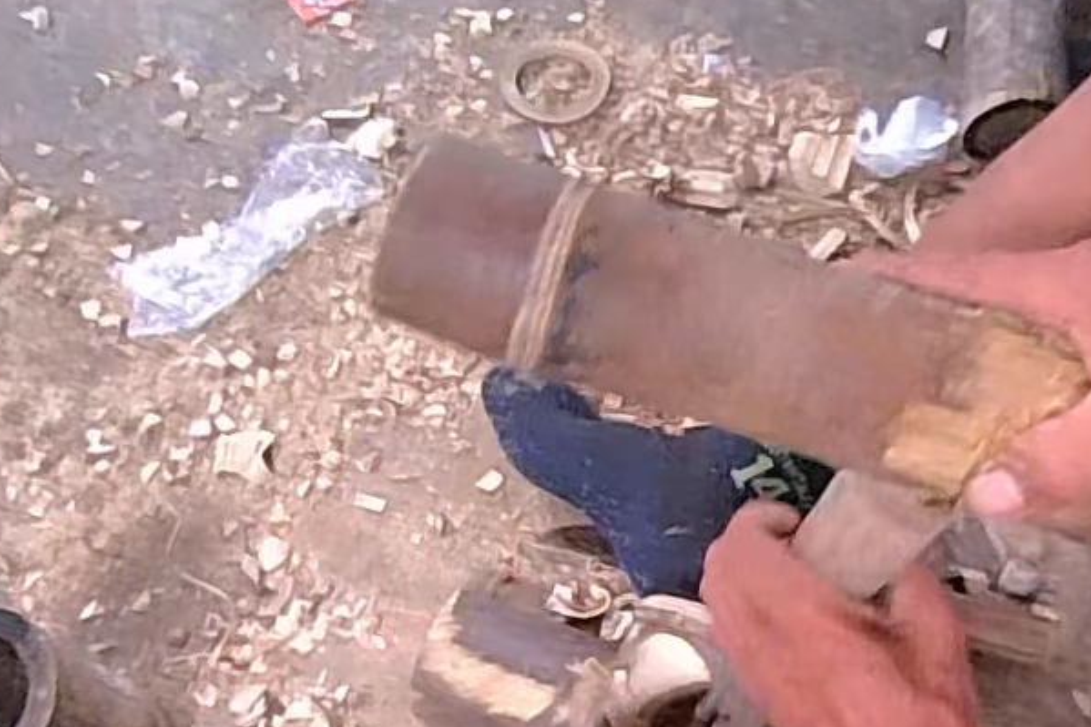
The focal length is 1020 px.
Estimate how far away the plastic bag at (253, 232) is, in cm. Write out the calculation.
Edge pixels: (126, 329), (364, 157)
Real size ~ 23.8 cm
Apparent size = sqrt((364 - 126)**2 + (329 - 157)**2) = 294 px
Distance = focal length * real size / apparent size = 1020 * 23.8 / 294 = 82.6 cm
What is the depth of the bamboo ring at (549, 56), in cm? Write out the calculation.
Edge pixels: (499, 83), (611, 83)
Real size ~ 9.9 cm
Apparent size = 611 - 499 = 112 px
Distance = focal length * real size / apparent size = 1020 * 9.9 / 112 = 90.2 cm
